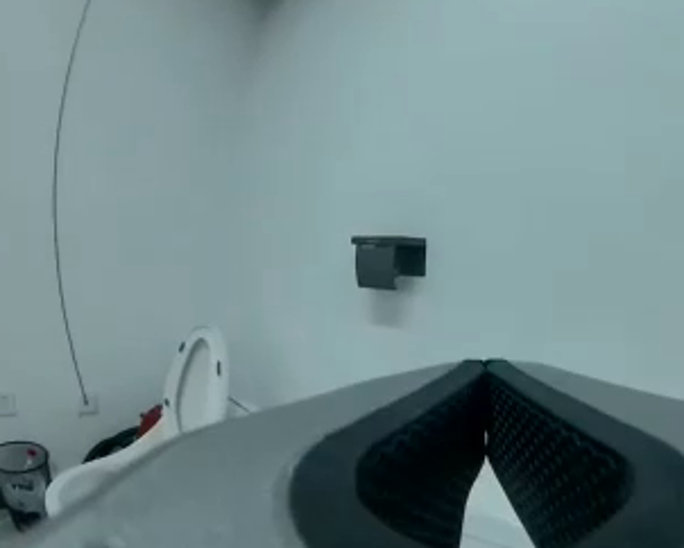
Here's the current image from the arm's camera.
How far is it from the toilet at (193, 388) over to point (277, 44)? Measure in mm.
Answer:
It's about 1538 millimetres.
Of the toilet at (193, 388) and point (259, 186), which is a longer way from the camera?
Answer:
Point (259, 186) is more distant.
What is the Euclidean distance between point (655, 41) and point (259, 186)? Measure in mm.
Answer:
Roughly 1509 millimetres.
Guess how far point (277, 44) is from the lens. Measure in mm.
Answer:
Looks like 1569 millimetres.
Tell me how far into the scene point (655, 41) sits, measured from the camera. Measure in mm.
Answer:
Maybe 415 millimetres.
